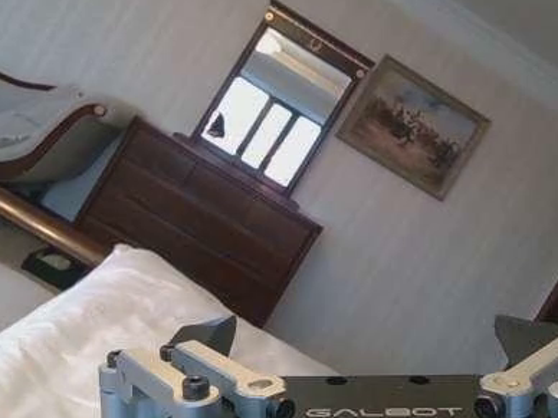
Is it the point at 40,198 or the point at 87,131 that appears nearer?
the point at 87,131

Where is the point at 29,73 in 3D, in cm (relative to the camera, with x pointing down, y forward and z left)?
(-79.2, 344.3, 144.6)

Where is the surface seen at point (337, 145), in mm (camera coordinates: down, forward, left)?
(-391, 3474, -363)

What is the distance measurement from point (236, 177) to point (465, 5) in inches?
68.07

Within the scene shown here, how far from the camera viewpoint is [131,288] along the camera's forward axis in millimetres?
1314

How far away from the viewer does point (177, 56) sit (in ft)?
11.268

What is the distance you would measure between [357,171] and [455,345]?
50.56 inches

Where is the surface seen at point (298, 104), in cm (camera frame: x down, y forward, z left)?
(-63.8, 343.7, -12.3)

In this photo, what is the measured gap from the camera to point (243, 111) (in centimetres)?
343.9

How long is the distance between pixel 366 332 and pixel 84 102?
210.3cm

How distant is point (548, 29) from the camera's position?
9.825 ft

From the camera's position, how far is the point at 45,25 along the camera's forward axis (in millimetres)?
3421

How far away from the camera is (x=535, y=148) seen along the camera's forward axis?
3471 millimetres

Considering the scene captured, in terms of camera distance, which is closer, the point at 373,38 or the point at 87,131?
the point at 87,131

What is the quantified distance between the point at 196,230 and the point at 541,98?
228.3 cm

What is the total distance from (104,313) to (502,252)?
297.5 centimetres

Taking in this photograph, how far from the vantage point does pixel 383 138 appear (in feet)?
11.363

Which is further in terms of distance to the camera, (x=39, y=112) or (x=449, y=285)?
(x=449, y=285)

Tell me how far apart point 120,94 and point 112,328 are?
261.7cm

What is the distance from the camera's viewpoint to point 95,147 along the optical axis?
3.194m

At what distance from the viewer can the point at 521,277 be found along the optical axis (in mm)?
3531
